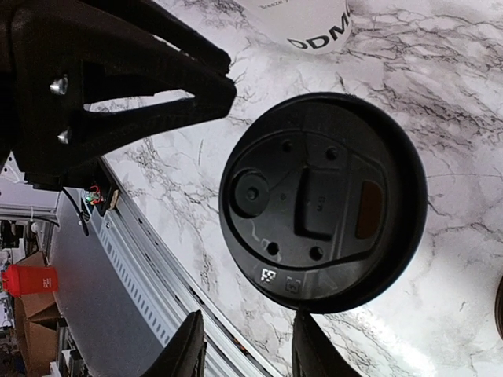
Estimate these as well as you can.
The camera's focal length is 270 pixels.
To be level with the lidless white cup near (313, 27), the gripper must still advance 152 mm.
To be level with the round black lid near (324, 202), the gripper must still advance 16 mm.
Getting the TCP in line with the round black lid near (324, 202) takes 26 mm right and 44 mm up.
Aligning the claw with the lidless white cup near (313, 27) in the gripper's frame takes 52 mm right and 119 mm up.
